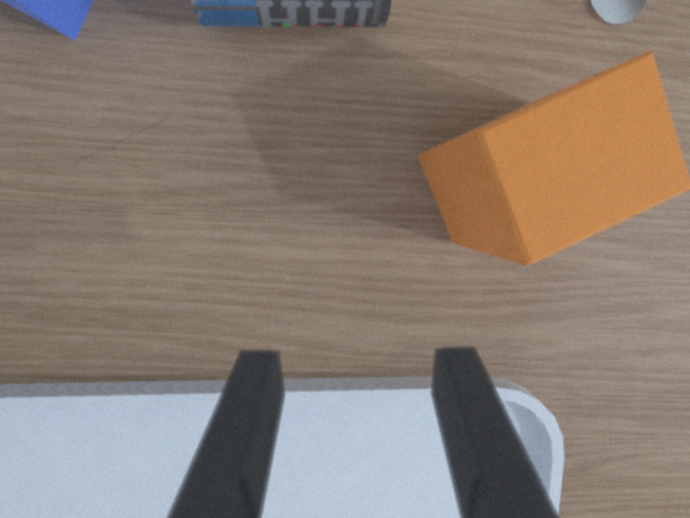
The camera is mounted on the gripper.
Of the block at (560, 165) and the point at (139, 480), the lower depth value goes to the block at (560, 165).
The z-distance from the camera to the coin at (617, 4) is 15cm.
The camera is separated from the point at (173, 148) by 15cm.
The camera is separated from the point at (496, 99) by 15cm.
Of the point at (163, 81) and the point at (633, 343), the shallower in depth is the point at (163, 81).
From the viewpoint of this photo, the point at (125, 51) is 14cm away.
